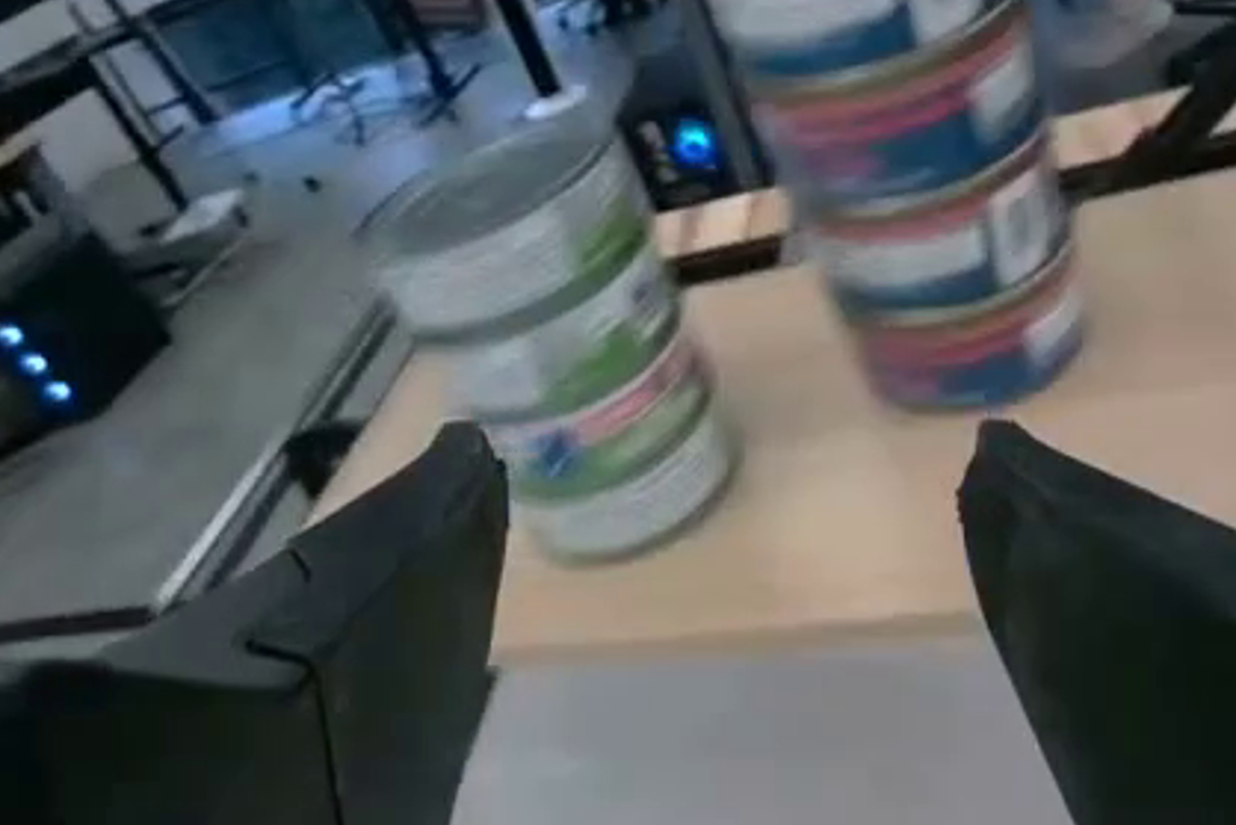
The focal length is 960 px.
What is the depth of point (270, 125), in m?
4.324
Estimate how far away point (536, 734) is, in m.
0.466
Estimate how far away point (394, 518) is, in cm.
8.0
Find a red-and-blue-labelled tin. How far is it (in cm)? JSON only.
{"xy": [885, 131], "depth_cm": 26.2}
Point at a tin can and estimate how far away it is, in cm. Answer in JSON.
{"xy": [959, 359], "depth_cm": 30.1}
